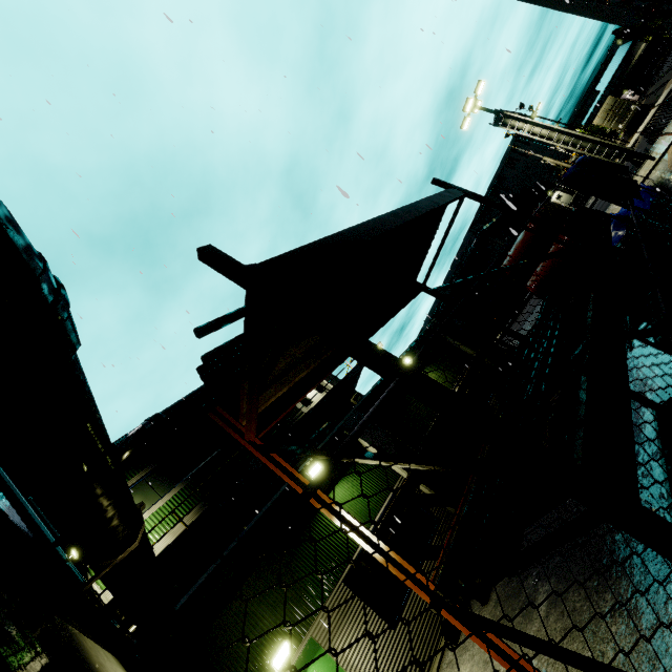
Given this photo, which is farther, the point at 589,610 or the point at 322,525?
the point at 322,525

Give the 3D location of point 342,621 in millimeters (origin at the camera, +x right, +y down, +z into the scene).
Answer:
(155, 6469, 7625)

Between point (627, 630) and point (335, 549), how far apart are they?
637 cm

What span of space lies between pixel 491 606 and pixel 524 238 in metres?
7.07

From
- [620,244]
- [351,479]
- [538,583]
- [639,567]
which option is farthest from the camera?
[351,479]

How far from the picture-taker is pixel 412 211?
13.2 feet

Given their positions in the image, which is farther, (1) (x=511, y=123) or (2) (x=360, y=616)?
(1) (x=511, y=123)

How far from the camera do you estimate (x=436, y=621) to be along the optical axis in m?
7.99

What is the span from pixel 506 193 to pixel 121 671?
8046 centimetres

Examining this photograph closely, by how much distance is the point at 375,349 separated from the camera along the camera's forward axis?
6.21 feet

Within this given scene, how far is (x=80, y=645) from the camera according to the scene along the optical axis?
145 inches

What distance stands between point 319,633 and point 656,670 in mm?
6372

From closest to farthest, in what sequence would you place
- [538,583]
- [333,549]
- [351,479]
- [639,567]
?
[639,567]
[538,583]
[333,549]
[351,479]

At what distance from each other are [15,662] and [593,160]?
66.1 feet

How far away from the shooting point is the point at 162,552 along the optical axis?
1170 cm

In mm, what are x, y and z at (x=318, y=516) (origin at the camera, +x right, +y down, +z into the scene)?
(-475, 4941, 9219)

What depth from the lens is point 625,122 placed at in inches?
1361

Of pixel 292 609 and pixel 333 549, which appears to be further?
pixel 333 549

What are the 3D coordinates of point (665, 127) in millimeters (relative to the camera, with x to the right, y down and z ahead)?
(19946, -12629, 20359)

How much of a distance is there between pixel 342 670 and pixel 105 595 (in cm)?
1122

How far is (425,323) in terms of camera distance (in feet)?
182

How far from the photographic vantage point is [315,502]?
2984 millimetres

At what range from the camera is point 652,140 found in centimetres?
2177
